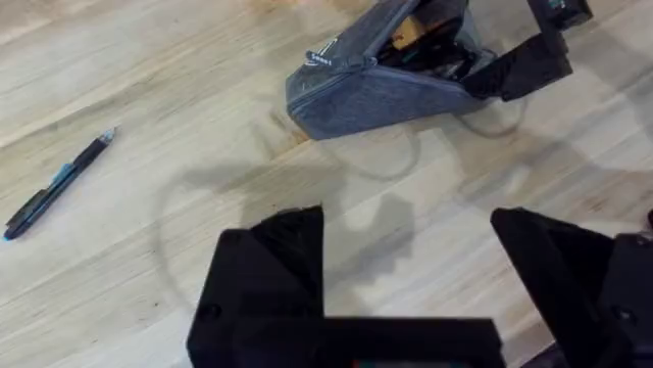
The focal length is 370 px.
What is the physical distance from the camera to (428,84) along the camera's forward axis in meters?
0.362

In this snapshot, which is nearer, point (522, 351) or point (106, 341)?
point (106, 341)

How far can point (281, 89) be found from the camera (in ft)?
1.350

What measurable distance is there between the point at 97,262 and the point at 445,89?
39.2 cm

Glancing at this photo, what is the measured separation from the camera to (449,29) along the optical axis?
0.407 metres

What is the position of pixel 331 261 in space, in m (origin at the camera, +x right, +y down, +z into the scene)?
(0.008, 0.082, 0.414)

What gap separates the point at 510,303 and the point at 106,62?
0.526 m

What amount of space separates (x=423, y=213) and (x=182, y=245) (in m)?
0.271

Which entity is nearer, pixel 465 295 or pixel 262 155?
pixel 262 155

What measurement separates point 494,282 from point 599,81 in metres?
0.291

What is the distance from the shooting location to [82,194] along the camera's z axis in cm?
37.7

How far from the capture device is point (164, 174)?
0.390 metres

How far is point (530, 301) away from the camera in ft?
1.475

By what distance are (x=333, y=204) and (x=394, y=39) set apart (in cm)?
18.7

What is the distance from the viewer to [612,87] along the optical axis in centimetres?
47.7

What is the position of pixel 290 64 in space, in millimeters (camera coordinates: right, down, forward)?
(-37, -137, 414)

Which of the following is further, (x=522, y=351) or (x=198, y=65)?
(x=522, y=351)

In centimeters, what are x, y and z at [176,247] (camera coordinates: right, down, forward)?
(-15.5, 6.3, 39.0)

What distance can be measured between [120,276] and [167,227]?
6.7 cm

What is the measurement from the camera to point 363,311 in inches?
16.46

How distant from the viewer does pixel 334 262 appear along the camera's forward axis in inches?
16.32
